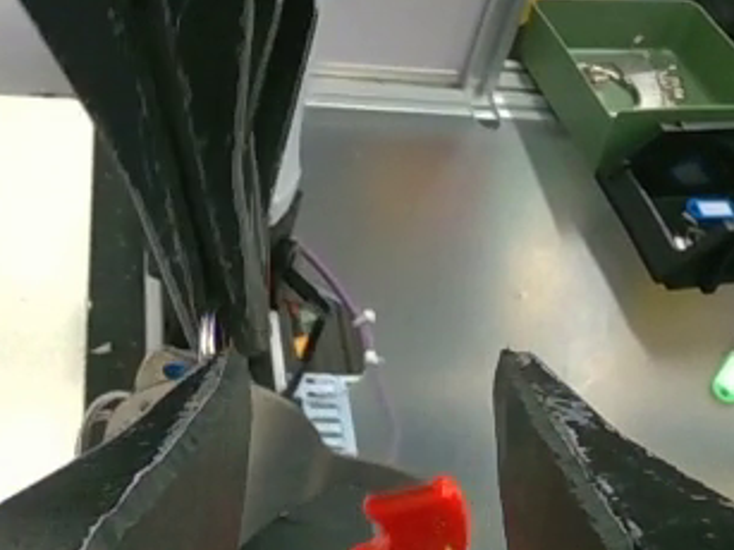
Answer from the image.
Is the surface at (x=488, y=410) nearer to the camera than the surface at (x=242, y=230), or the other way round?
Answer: The surface at (x=242, y=230).
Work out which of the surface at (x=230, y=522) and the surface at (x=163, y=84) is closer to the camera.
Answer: The surface at (x=230, y=522).
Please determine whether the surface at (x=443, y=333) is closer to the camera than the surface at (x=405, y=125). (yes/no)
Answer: Yes.
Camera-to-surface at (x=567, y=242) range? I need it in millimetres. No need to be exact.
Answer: 821 mm.
